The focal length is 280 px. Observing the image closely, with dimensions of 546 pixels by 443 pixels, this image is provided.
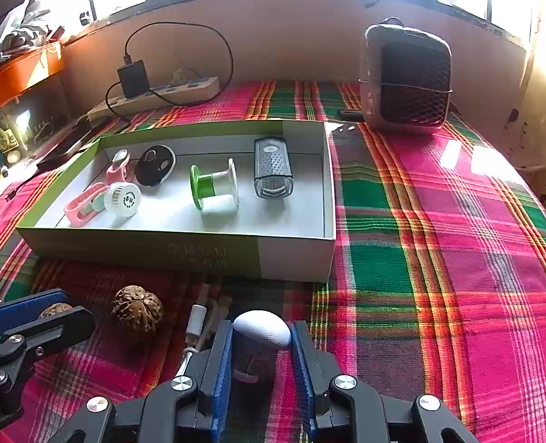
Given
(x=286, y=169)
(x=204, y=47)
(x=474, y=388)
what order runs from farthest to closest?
(x=204, y=47), (x=286, y=169), (x=474, y=388)

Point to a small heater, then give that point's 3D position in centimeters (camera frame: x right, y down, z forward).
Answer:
(407, 80), at (14.8, -16.1, 25.7)

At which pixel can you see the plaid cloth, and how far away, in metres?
[466, 273], 0.153 metres

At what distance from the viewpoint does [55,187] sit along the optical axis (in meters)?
0.203

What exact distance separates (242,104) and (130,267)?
311 millimetres

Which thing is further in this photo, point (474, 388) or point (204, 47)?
point (204, 47)

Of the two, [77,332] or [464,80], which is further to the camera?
[464,80]

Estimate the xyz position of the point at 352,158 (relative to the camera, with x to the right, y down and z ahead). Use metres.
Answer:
(0.076, -0.061, 0.257)

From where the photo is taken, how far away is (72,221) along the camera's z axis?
19.9 centimetres

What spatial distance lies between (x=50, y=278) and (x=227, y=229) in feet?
0.486

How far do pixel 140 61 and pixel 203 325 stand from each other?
0.506 m

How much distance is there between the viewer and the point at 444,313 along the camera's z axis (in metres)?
0.134

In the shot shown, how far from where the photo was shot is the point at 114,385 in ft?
0.359

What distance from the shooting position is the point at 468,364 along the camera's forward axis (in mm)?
109

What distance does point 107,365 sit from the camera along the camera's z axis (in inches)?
4.62

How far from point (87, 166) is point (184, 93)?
235 millimetres

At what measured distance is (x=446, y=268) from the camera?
6.21 inches

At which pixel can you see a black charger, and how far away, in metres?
(133, 79), 0.419 metres

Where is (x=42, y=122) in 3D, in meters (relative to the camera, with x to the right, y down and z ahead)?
(-0.498, -0.243, 0.435)

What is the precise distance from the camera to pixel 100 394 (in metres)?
0.104
